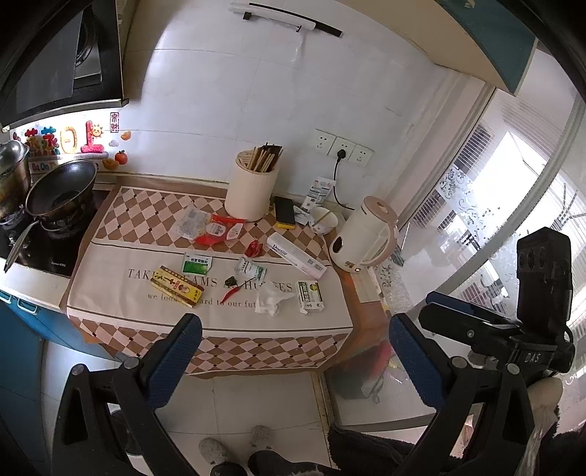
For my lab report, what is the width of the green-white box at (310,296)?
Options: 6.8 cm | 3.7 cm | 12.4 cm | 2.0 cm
6.8 cm
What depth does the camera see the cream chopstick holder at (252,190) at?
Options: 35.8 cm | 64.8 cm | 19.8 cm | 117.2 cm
64.8 cm
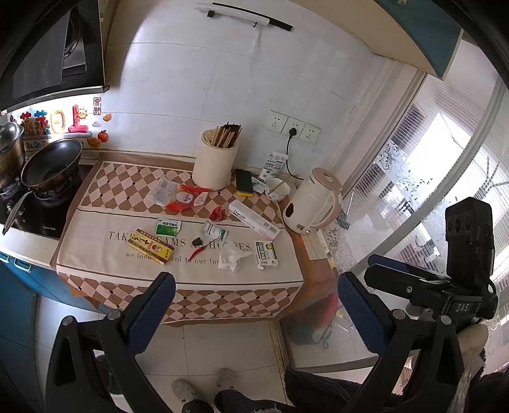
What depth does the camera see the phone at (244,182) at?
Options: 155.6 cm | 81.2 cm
81.2 cm
